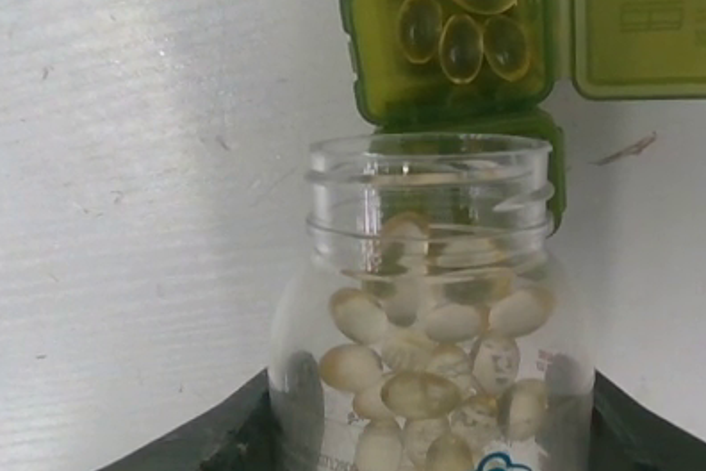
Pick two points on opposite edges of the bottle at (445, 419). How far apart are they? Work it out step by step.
True span ≈ 4.7 cm
Endpoints: (279, 419), (589, 419)
Span in the image = 589 − 279 = 310 px
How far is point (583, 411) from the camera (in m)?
0.10
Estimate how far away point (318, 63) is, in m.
0.15
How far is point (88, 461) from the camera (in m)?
0.21
